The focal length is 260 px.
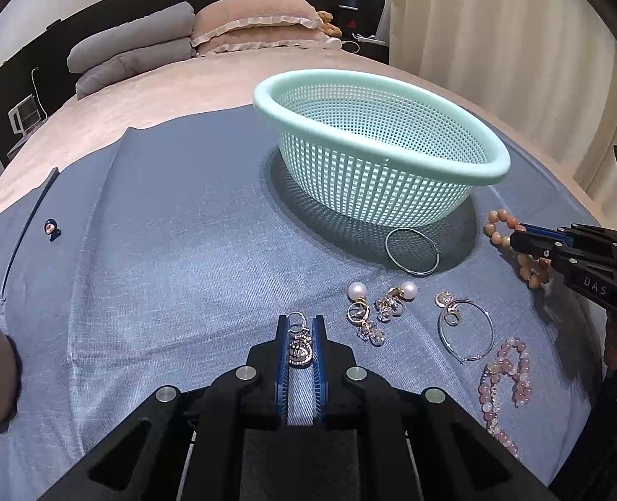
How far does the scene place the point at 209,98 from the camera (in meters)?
0.359

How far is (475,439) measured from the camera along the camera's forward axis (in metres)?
0.043

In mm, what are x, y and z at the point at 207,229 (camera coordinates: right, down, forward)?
(-70, -15, 169)

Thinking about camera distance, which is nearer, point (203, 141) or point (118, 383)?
point (118, 383)

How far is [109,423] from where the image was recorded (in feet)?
0.257

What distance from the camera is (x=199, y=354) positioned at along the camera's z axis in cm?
11.5

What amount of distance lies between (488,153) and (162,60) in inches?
49.43

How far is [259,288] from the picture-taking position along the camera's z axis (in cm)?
14.5

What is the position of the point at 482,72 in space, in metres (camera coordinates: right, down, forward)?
(0.835, -0.853, 0.799)

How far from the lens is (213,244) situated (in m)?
0.161

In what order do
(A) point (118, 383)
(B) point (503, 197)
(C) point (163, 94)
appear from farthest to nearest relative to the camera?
1. (C) point (163, 94)
2. (B) point (503, 197)
3. (A) point (118, 383)

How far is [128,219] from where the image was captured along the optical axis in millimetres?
165

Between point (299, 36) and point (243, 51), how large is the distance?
327mm

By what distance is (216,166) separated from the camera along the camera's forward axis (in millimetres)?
217

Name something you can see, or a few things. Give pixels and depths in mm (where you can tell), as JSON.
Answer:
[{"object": "rhinestone charm", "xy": [300, 350], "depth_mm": 123}, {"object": "pink bead bracelet", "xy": [506, 365]}, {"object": "blue cloth", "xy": [165, 247], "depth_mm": 155}]

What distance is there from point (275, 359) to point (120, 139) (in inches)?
14.33

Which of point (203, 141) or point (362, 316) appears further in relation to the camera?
point (203, 141)

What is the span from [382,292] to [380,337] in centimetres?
3.0
